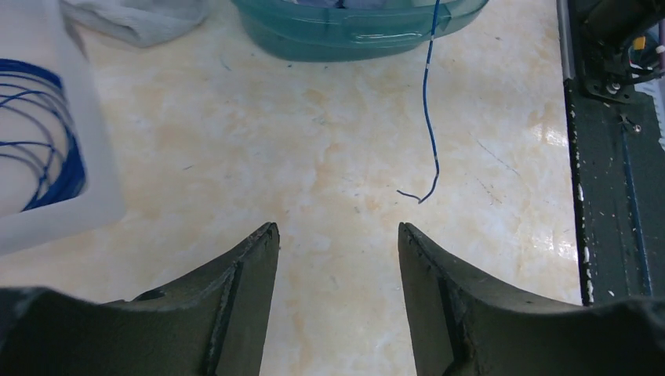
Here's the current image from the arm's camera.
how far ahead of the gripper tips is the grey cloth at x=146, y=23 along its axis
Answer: Approximately 7.9 in.
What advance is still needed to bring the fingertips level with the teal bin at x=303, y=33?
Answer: 6.2 in in the pointing direction.
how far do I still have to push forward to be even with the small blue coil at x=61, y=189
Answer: 2.7 in along the approach axis.
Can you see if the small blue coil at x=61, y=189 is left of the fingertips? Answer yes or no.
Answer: yes
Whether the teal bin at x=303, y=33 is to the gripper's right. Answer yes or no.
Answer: no
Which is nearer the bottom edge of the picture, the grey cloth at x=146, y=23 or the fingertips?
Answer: The fingertips are closer to the bottom edge than the grey cloth at x=146, y=23.
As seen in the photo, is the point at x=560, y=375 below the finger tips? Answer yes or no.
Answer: Yes.
